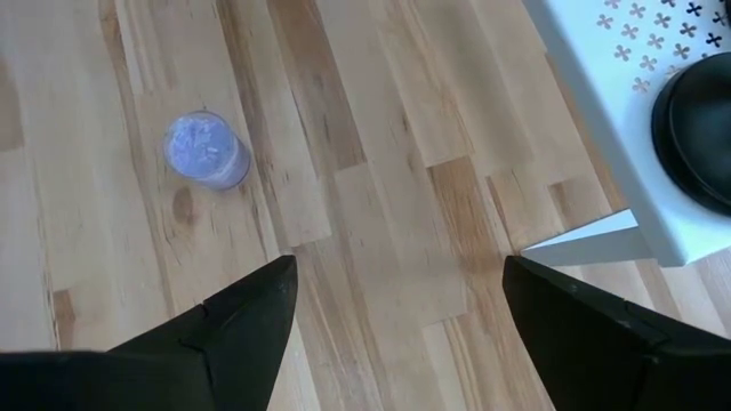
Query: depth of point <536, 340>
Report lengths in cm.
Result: Approximately 9.0 cm.
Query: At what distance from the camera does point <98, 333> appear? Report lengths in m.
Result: Estimated at 0.279 m.
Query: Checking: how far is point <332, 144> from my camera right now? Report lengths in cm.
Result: That's 30.9 cm.
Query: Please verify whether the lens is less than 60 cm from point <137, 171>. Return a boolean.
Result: True
